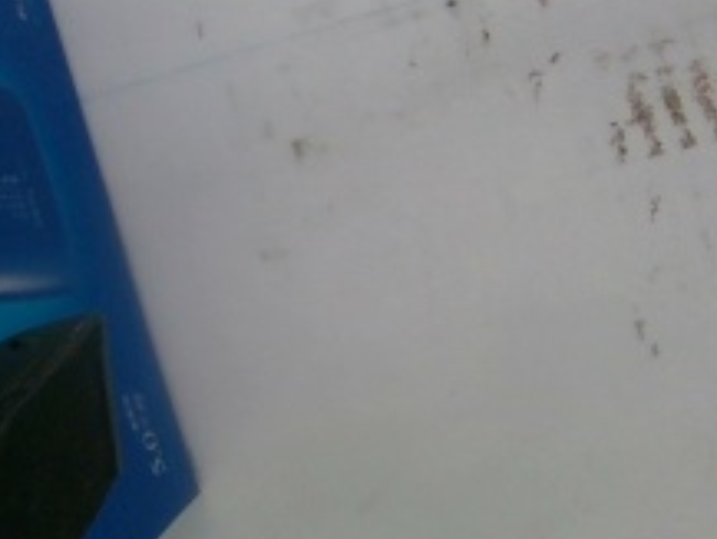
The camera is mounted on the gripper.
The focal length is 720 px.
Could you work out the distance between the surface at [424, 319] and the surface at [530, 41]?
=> ~10.8 centimeters
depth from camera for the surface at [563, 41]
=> Somewhere near 26.1 centimeters.
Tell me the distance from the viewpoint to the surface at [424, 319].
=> It's 27.5 centimeters away.
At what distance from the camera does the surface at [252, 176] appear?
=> Looks like 27.7 centimeters.
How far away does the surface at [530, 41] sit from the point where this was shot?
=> That's 26.2 centimeters.
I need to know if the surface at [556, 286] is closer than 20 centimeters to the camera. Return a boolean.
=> false
